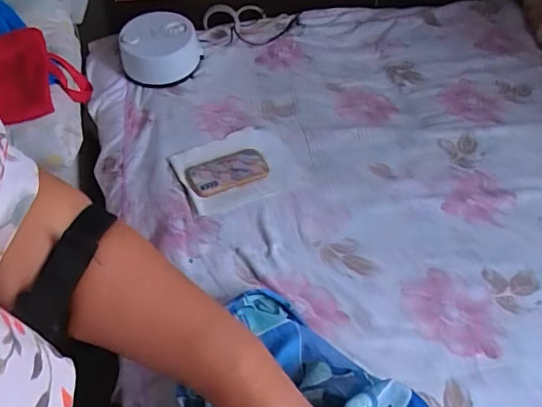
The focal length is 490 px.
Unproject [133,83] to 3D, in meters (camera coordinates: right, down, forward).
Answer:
(-0.344, -0.301, 1.186)

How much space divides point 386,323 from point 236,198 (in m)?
0.370

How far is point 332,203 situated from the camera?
3.420 feet

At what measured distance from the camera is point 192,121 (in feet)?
3.690

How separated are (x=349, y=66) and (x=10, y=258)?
1.219 metres

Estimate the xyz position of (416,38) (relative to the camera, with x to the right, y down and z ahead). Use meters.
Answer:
(0.435, -0.499, 1.493)

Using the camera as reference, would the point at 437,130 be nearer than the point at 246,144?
No

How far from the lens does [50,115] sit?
2.894 feet

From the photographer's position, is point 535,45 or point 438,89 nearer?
point 438,89

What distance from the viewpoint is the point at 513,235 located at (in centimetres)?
103.2

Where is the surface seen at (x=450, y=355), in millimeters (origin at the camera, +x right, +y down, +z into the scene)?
(298, 252, 870)

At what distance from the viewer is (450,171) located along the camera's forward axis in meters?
1.131

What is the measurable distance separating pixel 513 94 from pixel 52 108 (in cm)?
114.2

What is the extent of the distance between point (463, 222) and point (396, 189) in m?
0.144

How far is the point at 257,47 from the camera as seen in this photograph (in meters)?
1.313

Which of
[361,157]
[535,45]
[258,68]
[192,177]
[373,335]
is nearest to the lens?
[373,335]

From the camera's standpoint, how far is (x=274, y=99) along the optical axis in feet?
4.007

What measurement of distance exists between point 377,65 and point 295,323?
34.11 inches

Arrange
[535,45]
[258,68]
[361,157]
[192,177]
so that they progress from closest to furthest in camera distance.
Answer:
1. [192,177]
2. [361,157]
3. [258,68]
4. [535,45]

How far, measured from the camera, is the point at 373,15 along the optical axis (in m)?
1.515

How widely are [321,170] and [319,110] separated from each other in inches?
8.47

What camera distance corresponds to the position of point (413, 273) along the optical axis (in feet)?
3.142

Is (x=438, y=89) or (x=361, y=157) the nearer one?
(x=361, y=157)
